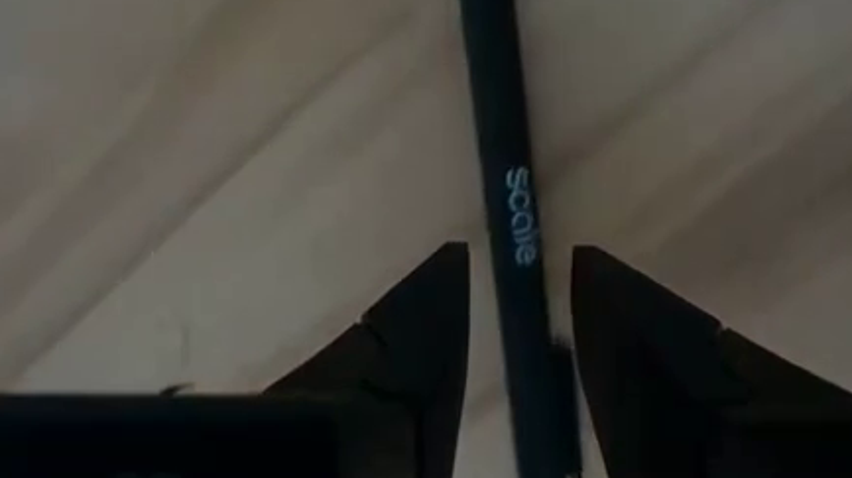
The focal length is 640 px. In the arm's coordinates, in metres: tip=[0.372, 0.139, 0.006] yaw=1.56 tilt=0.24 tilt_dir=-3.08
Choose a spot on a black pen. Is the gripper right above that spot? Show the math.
Black pen: at (496, 185)
Going straight down, the gripper lands at: (528, 267)
Gap right in the image ≈ -0.005 m
Gap up in the image ≈ 0.016 m
Image right, in the arm's axes = (cos(yaw), sin(yaw)) = (cos(1.56), sin(1.56)) = (0.011, 1.000)
Image up, in the arm's axes = (-sin(yaw), cos(yaw)) = (-1.000, 0.011)
Move = gap right × image right + gap up × image up = -0.005 × (0.011, 1.000) + 0.016 × (-1.000, 0.011) = (-0.016, -0.005) m
New position = tip + move = (0.372, 0.139) + (-0.016, -0.005) = (0.356, 0.134) m
Distance to move = √((-0.016)² + (-0.005)²) = 0.017 m
Lined up (within 0.02 m)? 0.017 < 0.02, so yes
